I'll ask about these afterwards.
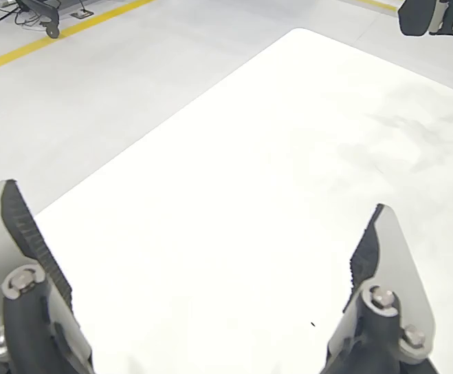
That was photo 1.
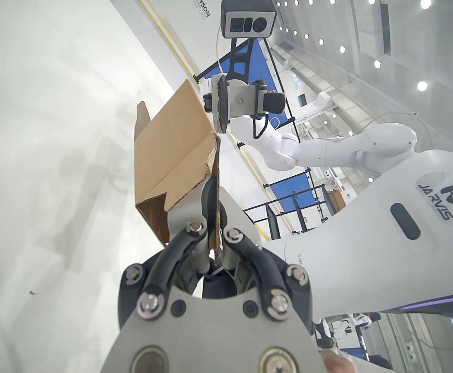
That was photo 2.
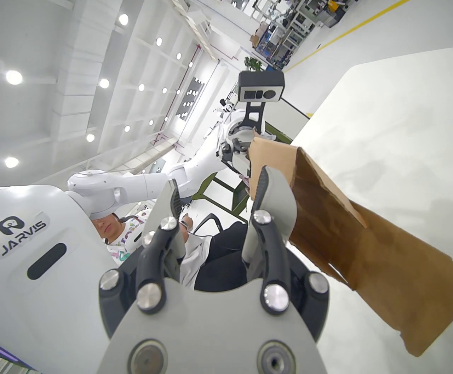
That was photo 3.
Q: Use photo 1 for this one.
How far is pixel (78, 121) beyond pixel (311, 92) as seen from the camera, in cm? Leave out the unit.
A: 81.7
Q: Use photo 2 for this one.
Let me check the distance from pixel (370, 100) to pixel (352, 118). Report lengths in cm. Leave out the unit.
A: 57.3
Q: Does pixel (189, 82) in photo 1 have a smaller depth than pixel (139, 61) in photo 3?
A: yes
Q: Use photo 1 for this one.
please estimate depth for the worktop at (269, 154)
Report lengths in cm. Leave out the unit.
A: 47.2
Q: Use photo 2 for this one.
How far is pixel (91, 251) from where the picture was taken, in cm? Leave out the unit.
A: 20.6
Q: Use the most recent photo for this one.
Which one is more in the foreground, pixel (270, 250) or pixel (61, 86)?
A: pixel (270, 250)
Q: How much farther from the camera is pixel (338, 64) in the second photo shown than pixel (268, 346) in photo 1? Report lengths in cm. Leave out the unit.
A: 416.2
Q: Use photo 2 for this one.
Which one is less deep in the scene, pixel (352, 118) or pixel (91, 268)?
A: pixel (91, 268)
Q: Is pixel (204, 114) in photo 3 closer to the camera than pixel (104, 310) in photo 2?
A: no
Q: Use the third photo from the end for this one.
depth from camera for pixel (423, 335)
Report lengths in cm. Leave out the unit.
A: 7.9
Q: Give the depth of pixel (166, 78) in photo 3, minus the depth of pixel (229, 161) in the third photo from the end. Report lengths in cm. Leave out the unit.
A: 542.7
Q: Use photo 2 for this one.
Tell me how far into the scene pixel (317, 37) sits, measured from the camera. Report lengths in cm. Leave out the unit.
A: 450.9
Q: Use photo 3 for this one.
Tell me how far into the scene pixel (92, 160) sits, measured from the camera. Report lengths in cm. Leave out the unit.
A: 510.2
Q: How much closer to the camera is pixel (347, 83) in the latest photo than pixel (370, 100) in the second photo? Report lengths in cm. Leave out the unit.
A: 351.7
